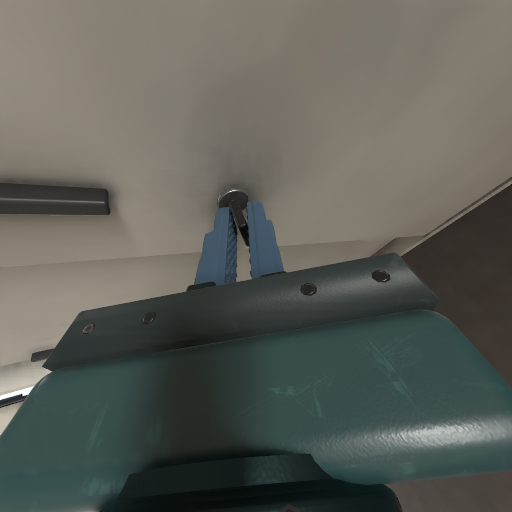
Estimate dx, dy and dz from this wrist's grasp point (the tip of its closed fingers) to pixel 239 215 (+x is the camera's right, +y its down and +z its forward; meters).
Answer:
(0.000, 0.004, -0.021)

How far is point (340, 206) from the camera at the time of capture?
21.1cm

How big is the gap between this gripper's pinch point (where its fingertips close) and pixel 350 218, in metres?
0.151

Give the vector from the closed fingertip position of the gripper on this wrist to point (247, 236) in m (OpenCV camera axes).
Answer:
(0.005, 0.016, -0.015)

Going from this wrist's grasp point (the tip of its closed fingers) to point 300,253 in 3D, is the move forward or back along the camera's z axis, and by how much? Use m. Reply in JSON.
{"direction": "forward", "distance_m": 0.197}

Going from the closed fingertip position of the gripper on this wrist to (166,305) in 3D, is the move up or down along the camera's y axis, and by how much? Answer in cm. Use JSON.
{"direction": "down", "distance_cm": 4.5}

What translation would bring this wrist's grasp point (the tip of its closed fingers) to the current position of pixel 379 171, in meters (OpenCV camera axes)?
(0.121, -0.047, 0.035)

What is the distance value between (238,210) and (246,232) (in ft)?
0.049

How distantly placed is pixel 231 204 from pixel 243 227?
0.020m

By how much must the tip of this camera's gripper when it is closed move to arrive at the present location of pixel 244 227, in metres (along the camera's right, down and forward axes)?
(0.003, 0.011, -0.024)

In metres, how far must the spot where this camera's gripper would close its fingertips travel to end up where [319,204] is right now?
0.087

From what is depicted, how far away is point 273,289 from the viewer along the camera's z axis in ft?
0.207

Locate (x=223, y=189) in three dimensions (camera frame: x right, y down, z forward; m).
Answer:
(-0.022, -0.046, 0.142)

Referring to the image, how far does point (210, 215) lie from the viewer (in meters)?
0.158

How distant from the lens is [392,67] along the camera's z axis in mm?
112

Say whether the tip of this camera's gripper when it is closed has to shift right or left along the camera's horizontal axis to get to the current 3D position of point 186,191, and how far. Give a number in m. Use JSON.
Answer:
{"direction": "left", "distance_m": 0.035}

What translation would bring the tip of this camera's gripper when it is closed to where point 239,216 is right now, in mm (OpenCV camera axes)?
(0, 4, -21)

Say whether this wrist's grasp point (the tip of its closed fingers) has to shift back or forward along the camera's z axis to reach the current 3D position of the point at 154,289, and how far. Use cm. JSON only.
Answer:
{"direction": "forward", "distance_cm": 13.2}

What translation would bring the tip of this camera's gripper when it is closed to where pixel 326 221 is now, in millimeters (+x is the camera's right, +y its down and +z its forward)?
(88, -9, 77)
